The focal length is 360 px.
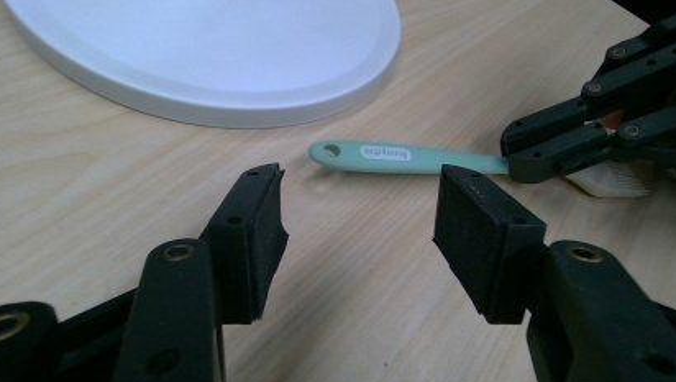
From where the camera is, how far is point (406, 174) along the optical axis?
0.17 m

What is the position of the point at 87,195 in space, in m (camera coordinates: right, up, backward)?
(-0.090, -0.002, -0.127)

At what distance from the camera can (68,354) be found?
0.200ft

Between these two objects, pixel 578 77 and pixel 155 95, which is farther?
pixel 578 77

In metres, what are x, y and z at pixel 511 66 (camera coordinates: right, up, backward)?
(0.125, 0.090, -0.257)

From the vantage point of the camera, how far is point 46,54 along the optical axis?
147 millimetres

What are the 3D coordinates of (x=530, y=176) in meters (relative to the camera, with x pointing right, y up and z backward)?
(0.093, 0.007, -0.171)

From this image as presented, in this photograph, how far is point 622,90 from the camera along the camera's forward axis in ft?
0.54

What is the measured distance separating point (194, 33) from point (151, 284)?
14.7 centimetres

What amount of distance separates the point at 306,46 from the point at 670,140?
16.9 centimetres

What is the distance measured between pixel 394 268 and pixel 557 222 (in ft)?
0.33

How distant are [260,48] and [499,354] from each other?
6.83 inches

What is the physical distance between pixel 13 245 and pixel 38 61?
0.09 meters

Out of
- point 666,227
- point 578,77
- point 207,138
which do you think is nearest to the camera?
point 207,138

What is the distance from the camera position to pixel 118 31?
0.514 feet

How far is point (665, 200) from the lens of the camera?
8.75 inches

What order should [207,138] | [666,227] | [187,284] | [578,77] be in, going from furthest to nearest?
[578,77]
[666,227]
[207,138]
[187,284]

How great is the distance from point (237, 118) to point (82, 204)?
0.217ft

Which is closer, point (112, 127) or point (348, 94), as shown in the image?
point (112, 127)

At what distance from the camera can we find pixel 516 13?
1.009ft

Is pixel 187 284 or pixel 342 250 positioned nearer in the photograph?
pixel 187 284

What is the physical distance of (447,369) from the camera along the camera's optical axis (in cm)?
12.9

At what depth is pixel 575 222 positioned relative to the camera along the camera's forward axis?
0.19 meters
